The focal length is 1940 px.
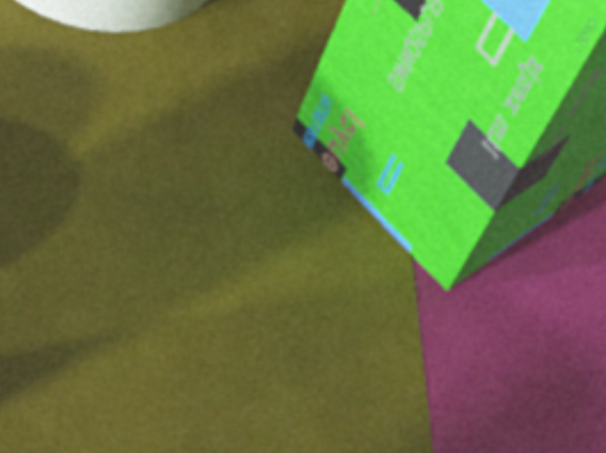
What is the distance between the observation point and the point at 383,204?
0.583 m

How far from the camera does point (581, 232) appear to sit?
0.608m

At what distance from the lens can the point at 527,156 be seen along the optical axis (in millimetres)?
525

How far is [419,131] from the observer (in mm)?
554
